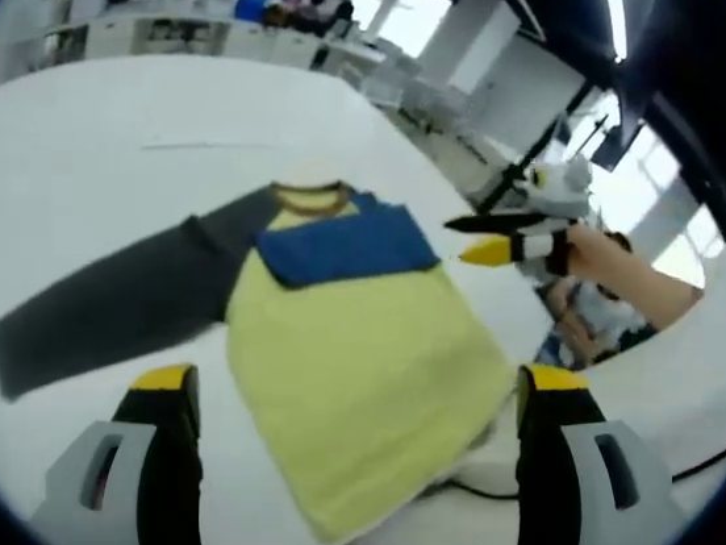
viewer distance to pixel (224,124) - 43.5 centimeters
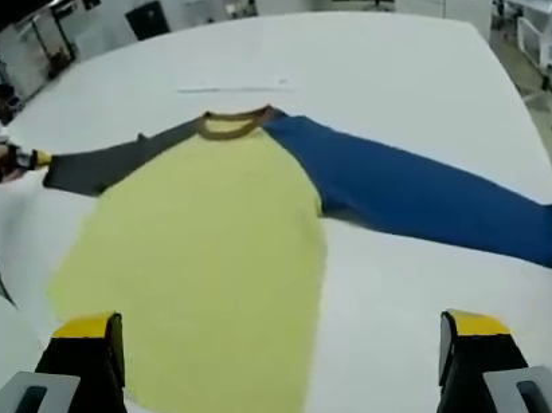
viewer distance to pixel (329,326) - 22.9 centimeters
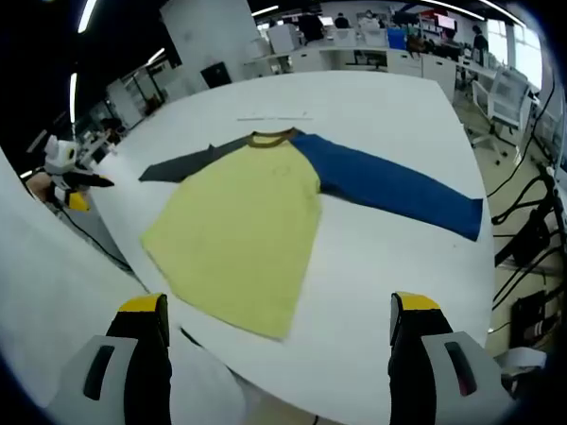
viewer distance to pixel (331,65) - 205.5 centimeters
